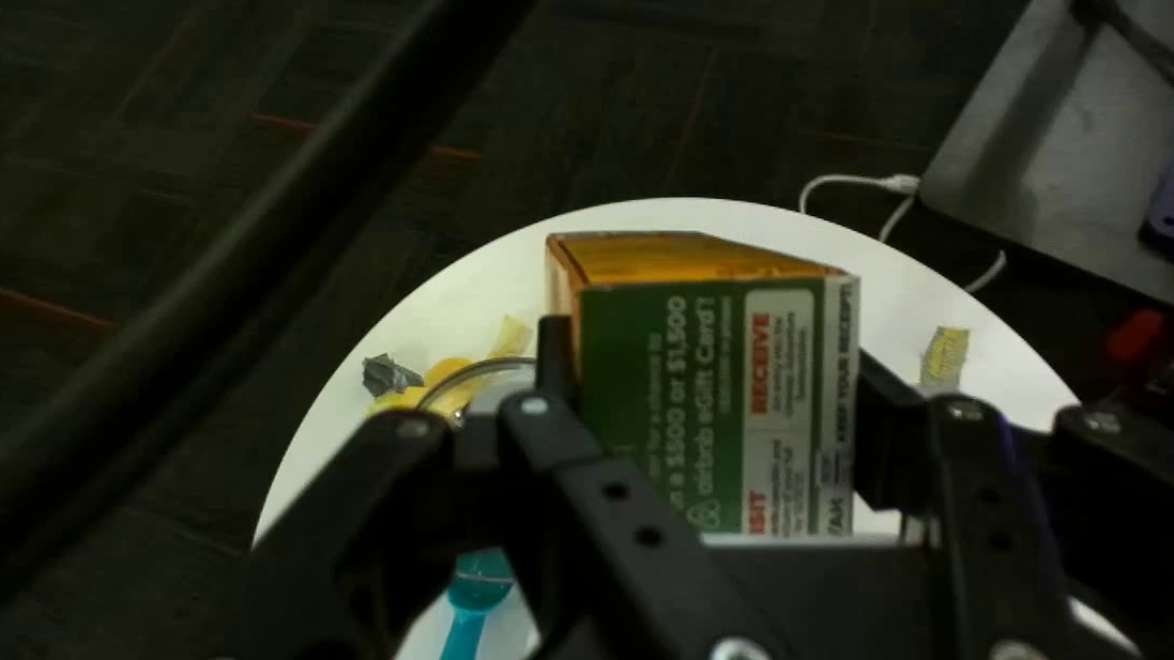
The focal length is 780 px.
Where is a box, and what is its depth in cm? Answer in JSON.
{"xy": [711, 319], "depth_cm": 13.4}
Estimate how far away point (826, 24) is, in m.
1.727
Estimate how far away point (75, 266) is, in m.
1.782
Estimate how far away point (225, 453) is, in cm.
146.3
